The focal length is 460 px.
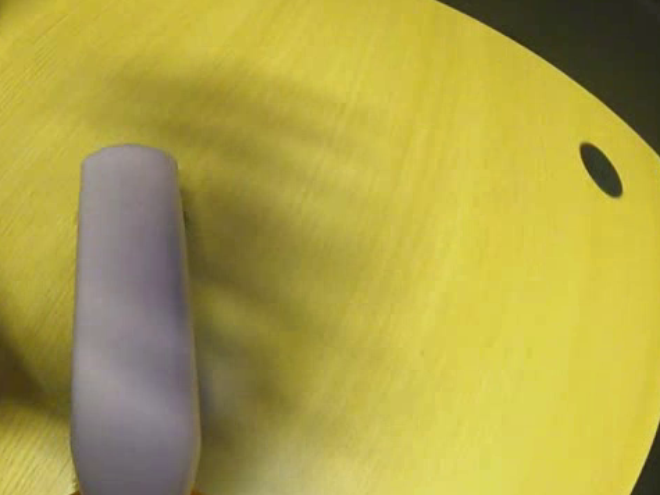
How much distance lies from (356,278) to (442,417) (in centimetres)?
10.6

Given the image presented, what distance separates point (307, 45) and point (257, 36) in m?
0.037

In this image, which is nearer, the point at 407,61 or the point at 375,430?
the point at 375,430

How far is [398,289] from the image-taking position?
258mm

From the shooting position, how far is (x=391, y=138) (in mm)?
299

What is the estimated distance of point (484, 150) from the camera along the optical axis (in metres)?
0.335

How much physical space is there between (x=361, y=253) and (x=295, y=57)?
16.5 centimetres

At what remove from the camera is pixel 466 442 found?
24.8 cm

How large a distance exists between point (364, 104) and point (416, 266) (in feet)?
0.420

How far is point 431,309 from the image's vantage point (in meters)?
0.263

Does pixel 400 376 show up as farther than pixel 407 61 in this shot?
No

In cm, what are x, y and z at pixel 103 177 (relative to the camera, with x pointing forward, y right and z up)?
(13.7, -7.5, 3.0)

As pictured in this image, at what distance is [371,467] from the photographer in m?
0.219

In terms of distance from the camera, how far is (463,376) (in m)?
0.260

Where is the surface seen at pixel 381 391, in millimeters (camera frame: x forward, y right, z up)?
(234, 33, -85)

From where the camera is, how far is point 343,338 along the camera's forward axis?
23.5 cm

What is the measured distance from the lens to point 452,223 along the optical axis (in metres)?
0.292

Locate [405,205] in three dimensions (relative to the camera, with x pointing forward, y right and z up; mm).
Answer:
(281, 49, 31)

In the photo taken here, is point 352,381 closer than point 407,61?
Yes

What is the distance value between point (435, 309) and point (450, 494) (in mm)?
127

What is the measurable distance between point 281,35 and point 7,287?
0.275 meters
